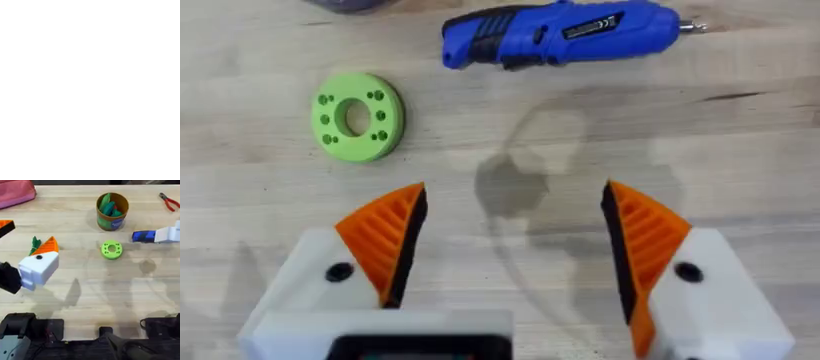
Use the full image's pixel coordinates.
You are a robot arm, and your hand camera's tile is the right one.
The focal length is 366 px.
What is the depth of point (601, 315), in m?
0.369
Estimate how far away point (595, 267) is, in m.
0.365
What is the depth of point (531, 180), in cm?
36.3
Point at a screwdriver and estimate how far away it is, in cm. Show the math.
Position in the image: (560, 35)
Opposite edges: (442, 44), (680, 20)
Size in pixels = √((680 - 442)² + (44 - 20)²) = 239 px
Actual size ≈ 20.1 cm
Depth = focal length · actual size / size in pixels = 366 · 20.1 / 239 = 30.8 cm
